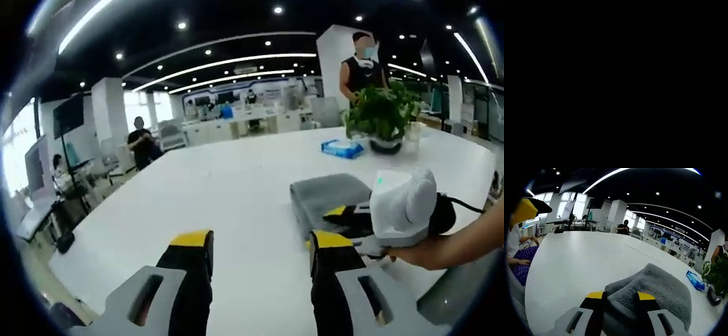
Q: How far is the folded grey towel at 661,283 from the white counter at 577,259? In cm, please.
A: about 25.3 centimeters
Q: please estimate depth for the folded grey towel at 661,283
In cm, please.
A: about 13.5 centimeters
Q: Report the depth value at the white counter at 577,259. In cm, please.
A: about 22.1 centimeters
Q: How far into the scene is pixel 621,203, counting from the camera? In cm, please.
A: about 348.6 centimeters
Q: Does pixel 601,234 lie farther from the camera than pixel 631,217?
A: nope
